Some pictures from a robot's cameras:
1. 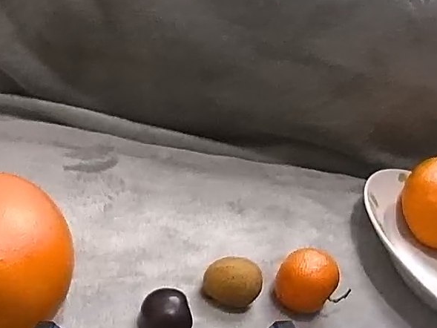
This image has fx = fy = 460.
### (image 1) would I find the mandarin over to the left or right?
right

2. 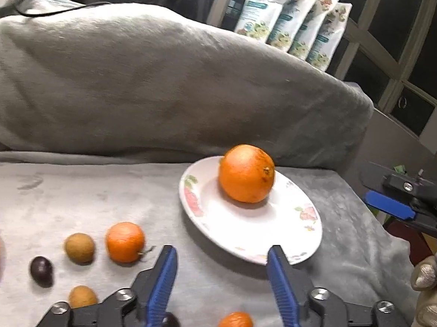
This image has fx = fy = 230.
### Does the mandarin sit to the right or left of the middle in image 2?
left

